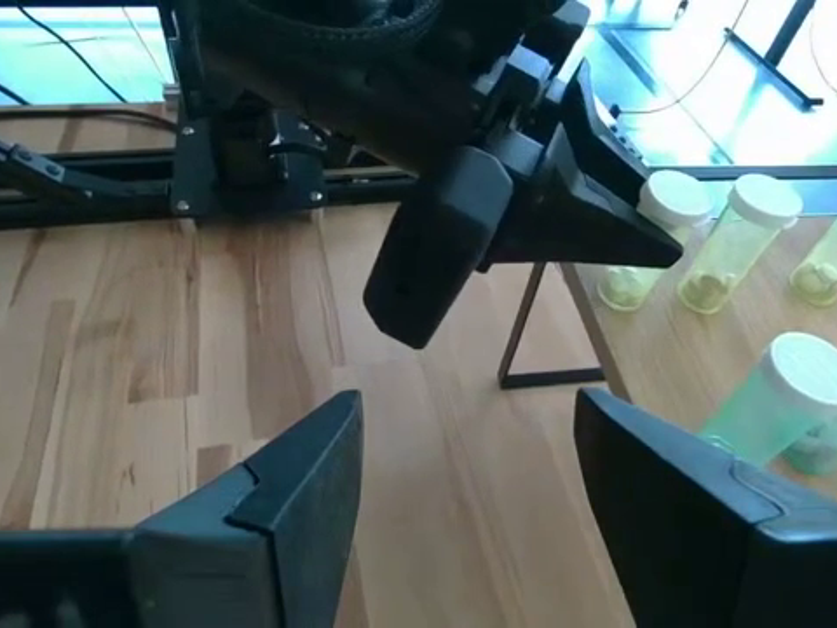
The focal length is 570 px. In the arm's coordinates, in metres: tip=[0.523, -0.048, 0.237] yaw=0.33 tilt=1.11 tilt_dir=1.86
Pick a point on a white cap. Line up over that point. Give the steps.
White cap: at (764, 199)
Spot straight below the gripper: below the image
Gap right in the image ≈ 0.130 m
Gap up in the image ≈ 0.131 m
Image right, in the arm's axes = (cos(yaw), sin(yaw)) = (cos(0.33), sin(0.33)) = (0.946, 0.324)
Image up, in the arm's axes = (-sin(yaw), cos(yaw)) = (-0.324, 0.946)
Move = gap right · image right + gap up · image up = 0.130 · (0.946, 0.324) + 0.131 · (-0.324, 0.946) = (0.081, 0.166) m
Target = tip + move = (0.523, -0.048) + (0.081, 0.166) = (0.604, 0.118) m
Distance to move = √(0.081² + 0.166²) = 0.185 m
Already lined up (within 0.02 m)? 0.185 ≥ 0.02, so no
